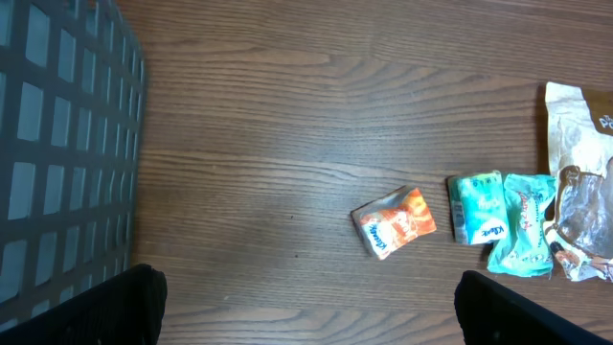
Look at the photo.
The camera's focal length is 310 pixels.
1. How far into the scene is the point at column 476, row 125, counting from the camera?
37 cm
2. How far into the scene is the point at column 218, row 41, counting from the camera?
34 cm
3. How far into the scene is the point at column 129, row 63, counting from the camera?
26 cm
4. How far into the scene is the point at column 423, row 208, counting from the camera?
32 cm
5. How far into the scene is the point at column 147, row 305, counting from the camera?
9 cm
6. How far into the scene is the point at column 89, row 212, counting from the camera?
21 cm
